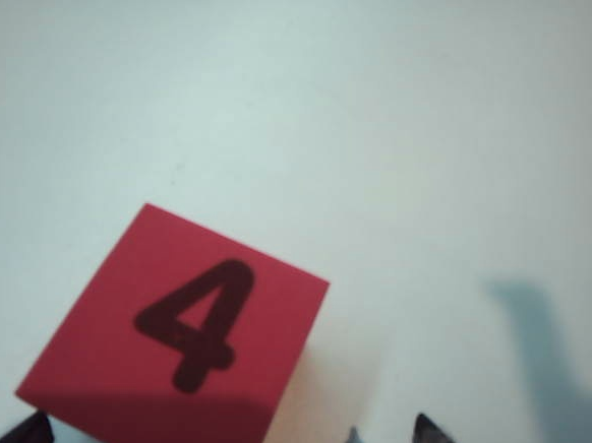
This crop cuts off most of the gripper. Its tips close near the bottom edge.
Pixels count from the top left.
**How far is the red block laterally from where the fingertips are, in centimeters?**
Left: 1.2 cm

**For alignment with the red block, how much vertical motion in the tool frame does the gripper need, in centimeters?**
Up: 1.5 cm

